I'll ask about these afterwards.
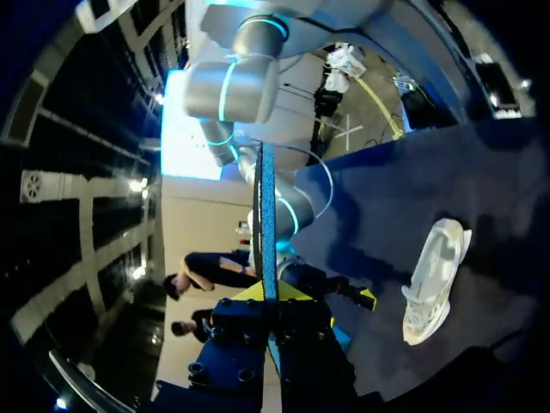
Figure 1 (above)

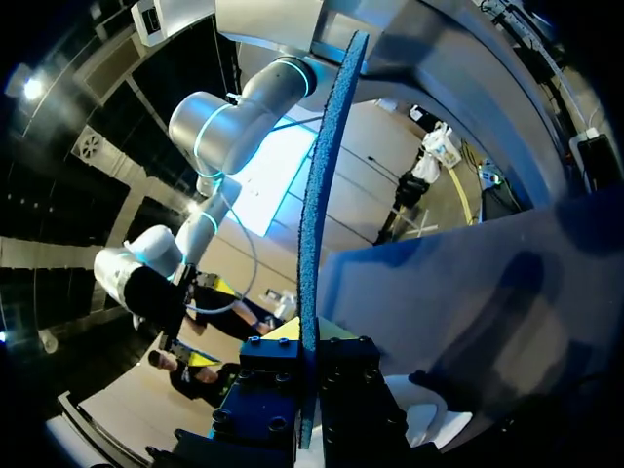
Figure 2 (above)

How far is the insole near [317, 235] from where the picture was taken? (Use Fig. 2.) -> 6.9 centimeters
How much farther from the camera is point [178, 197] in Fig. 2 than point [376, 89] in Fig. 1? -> 298.1 centimeters
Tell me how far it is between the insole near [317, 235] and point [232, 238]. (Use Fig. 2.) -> 226.5 centimeters
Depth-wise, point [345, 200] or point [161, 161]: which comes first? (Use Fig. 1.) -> point [345, 200]
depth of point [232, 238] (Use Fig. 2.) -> 216.5 centimeters
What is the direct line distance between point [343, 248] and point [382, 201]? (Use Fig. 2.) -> 70.7 centimeters
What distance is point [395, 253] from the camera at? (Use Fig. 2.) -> 45.9 centimeters
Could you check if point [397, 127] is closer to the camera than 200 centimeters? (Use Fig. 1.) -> yep
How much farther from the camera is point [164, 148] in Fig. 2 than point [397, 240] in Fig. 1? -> 306.7 centimeters
